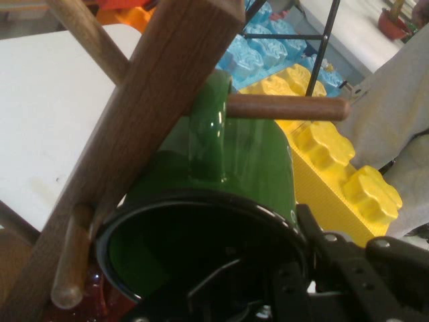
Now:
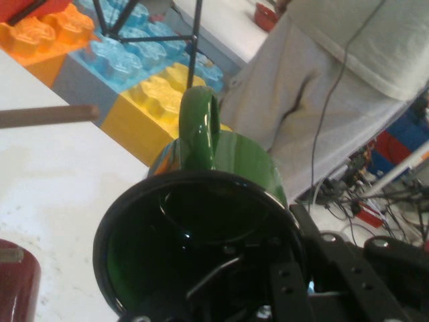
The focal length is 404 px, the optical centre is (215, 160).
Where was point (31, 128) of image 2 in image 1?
hidden
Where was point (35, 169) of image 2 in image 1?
hidden
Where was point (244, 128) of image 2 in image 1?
[364, 143]
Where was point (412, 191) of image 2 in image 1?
out of view
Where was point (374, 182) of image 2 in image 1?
out of view
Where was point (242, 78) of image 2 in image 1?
[371, 87]
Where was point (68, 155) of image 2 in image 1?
hidden
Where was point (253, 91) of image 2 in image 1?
[382, 103]
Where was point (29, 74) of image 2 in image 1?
hidden
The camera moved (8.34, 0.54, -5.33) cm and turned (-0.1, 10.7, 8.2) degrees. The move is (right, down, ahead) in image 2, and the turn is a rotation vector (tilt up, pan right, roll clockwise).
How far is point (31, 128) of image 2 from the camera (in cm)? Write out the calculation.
In image 1: hidden, so can't triangulate
Depth by eye ≈ 58.0 cm
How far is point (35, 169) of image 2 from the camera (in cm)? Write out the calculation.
In image 1: hidden, so can't triangulate
Depth by eye ≈ 53.6 cm
